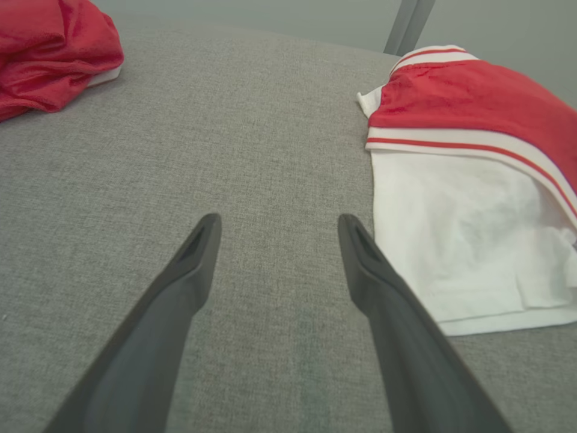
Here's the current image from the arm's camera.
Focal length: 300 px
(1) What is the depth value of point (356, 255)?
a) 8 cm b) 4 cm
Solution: a)
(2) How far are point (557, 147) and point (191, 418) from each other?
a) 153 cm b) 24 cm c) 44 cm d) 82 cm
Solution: b)
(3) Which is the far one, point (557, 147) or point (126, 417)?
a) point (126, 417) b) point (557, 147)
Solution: b)
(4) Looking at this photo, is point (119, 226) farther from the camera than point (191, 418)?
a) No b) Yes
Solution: b)
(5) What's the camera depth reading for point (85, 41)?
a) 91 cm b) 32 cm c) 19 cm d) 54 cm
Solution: c)
